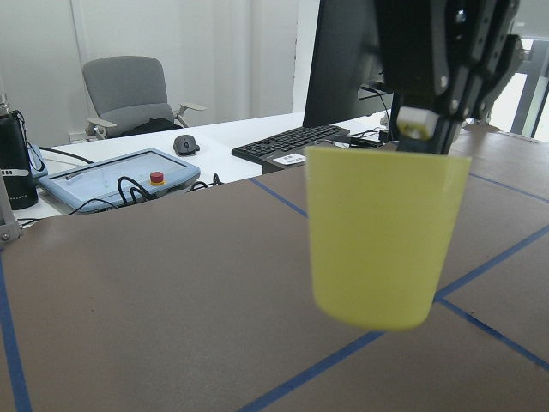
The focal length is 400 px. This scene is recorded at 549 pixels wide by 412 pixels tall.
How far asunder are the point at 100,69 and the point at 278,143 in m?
1.16

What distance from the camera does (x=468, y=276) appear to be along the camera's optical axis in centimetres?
49.3

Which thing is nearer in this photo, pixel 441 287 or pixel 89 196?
pixel 441 287

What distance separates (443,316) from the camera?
0.43 meters

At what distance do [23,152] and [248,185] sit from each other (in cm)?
43.3

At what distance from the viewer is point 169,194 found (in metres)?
0.86

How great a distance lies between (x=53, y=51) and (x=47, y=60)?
0.06 metres

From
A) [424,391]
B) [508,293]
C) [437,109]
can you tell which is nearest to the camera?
[437,109]

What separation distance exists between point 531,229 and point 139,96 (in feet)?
6.04

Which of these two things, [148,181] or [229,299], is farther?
[148,181]

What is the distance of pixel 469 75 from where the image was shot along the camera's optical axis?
0.783 feet

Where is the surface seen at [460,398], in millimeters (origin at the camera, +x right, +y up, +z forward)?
(158, -162, 337)

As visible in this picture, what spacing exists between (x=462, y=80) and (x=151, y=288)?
0.37m

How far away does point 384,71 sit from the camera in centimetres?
23.4

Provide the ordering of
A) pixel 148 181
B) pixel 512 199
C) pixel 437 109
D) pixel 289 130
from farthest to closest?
pixel 289 130, pixel 148 181, pixel 512 199, pixel 437 109

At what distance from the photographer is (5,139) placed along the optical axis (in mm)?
712

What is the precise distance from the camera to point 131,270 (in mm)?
475

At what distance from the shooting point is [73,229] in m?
0.55

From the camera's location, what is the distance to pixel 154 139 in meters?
1.18

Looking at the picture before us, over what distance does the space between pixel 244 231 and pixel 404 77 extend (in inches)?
14.72

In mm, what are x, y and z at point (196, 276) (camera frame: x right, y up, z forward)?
(-92, -82, 470)

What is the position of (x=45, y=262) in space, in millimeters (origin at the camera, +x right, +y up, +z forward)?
(-278, -66, 483)
